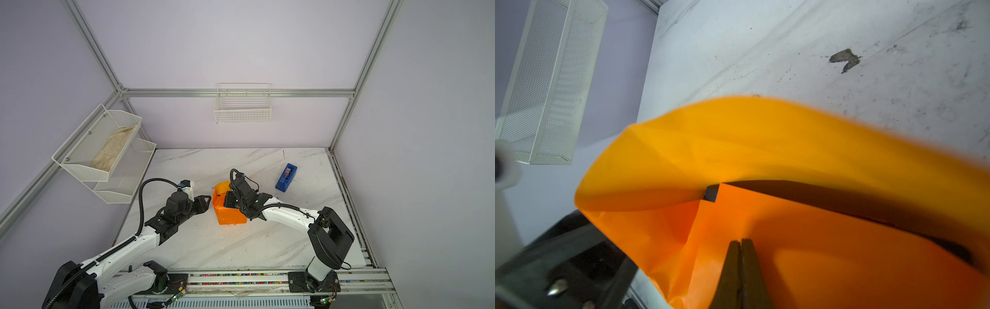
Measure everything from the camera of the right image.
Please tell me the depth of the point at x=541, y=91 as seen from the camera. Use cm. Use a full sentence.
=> The photo places the point at x=541, y=91 at a depth of 37.1 centimetres.
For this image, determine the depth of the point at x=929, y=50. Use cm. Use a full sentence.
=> The photo places the point at x=929, y=50 at a depth of 16.3 centimetres.
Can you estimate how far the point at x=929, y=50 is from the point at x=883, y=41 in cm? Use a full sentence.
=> Going straight from the point at x=883, y=41 to the point at x=929, y=50 covers 3.9 centimetres.
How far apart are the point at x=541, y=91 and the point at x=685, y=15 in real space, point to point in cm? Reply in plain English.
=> Straight-line distance, the point at x=541, y=91 to the point at x=685, y=15: 35.6 centimetres.
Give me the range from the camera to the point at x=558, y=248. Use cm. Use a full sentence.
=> The point at x=558, y=248 is at a depth of 9.8 centimetres.
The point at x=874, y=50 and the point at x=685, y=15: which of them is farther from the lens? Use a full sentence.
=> Depth comparison of the point at x=874, y=50 and the point at x=685, y=15: the farther is the point at x=685, y=15.
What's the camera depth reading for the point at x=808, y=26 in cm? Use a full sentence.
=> The point at x=808, y=26 is at a depth of 23.8 centimetres.
